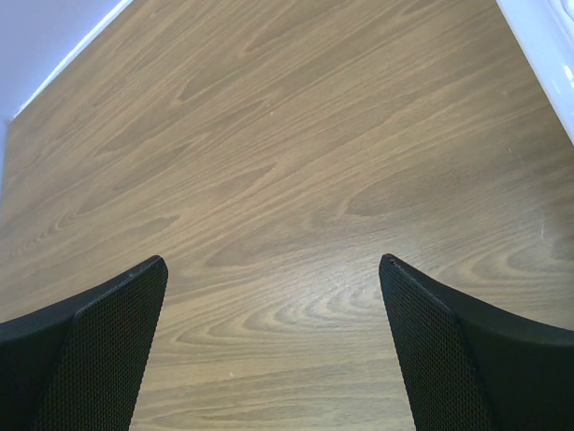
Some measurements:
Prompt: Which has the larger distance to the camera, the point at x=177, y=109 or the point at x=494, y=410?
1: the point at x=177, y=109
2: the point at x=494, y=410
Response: 1

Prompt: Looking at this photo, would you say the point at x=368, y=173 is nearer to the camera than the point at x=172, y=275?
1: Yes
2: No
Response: 1

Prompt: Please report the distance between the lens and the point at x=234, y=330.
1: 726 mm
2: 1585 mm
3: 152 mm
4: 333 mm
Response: 4

